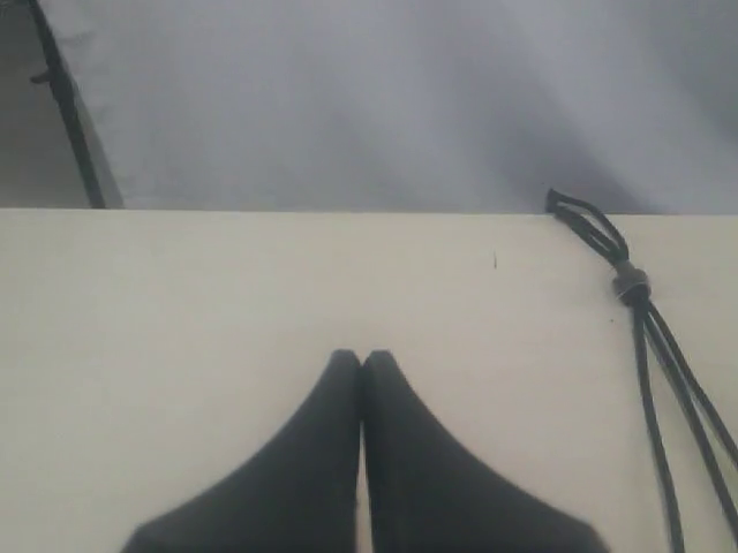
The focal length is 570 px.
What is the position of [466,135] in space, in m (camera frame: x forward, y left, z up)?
(0.905, -0.158, 0.185)

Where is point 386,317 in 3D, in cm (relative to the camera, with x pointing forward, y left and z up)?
(50.6, -1.8, -5.9)

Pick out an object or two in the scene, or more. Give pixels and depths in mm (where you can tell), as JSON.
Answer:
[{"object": "soft grey cloth", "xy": [347, 104], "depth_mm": 860}, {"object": "black cord", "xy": [642, 347]}, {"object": "short grey band", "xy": [631, 285]}]

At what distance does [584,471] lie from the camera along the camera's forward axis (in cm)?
40.0

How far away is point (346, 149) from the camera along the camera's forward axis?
911 millimetres

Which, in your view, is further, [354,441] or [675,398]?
[675,398]

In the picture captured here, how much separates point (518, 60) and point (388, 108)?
0.662ft

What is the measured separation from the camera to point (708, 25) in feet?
2.684

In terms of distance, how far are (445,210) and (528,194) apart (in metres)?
0.143

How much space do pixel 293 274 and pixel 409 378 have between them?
0.158 meters

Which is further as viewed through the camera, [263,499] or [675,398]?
[675,398]

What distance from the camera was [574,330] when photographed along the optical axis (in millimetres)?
507

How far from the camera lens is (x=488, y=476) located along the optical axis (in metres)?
0.070

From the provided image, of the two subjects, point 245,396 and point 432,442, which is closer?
point 432,442

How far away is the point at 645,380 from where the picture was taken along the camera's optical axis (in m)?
0.464

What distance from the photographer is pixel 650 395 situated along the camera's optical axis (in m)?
0.453

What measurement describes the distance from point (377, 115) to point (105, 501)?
0.657 meters

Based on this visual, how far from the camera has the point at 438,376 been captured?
458mm
